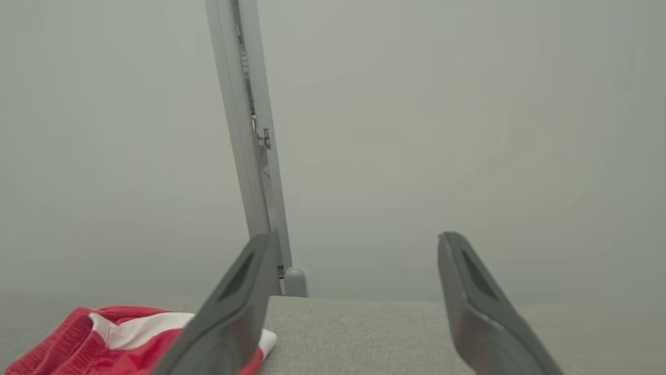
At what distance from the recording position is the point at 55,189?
0.769 meters

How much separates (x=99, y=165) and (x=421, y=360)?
664mm

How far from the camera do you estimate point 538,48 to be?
51.7 cm

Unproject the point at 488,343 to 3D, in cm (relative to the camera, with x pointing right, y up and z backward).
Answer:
(3.0, -3.0, -7.5)

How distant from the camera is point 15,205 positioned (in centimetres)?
80.3

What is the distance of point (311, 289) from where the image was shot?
720 millimetres

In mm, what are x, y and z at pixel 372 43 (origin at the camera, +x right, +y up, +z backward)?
(55, 201, -571)

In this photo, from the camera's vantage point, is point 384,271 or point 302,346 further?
point 384,271

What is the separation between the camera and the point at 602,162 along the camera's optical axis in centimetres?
53.3

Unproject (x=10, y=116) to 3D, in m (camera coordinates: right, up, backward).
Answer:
(-0.578, 0.128, -0.740)

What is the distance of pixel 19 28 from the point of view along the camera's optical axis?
2.240ft

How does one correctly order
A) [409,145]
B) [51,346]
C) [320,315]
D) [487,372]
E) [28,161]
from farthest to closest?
[28,161] > [409,145] > [320,315] > [51,346] > [487,372]

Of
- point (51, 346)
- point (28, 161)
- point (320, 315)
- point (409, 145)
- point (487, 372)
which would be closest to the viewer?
point (487, 372)

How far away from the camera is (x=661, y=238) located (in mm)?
539

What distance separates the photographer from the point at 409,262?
653 mm

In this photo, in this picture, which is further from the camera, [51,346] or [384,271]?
[384,271]

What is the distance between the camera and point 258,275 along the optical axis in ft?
0.313

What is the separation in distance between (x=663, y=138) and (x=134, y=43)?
2.528 feet

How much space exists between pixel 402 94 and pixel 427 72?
0.046 metres

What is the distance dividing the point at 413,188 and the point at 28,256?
0.799 meters

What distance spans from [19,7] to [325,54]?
1.676 ft

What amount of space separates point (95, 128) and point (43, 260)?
1.110 feet

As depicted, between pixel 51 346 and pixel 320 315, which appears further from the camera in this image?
pixel 320 315
